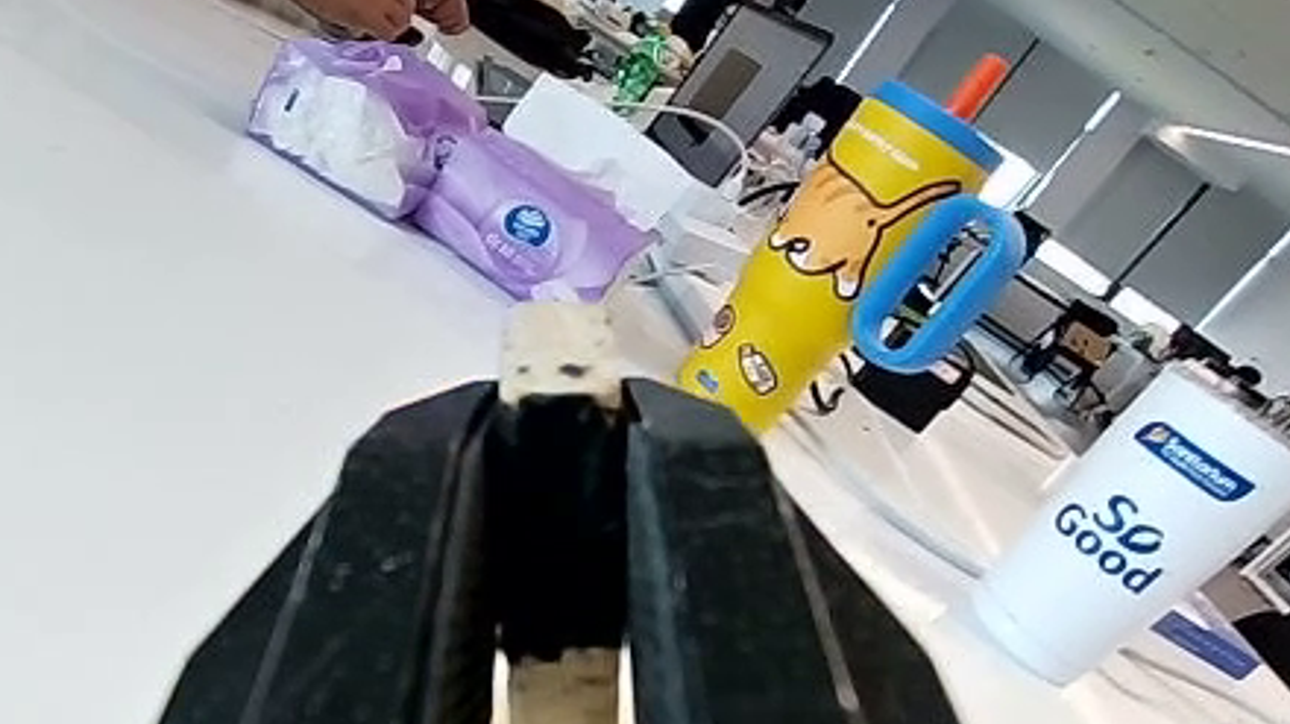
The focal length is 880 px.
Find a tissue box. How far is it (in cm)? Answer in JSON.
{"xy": [359, 112], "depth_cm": 46.7}
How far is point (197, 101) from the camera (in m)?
0.481
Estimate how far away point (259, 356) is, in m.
0.310
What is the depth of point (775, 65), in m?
0.935
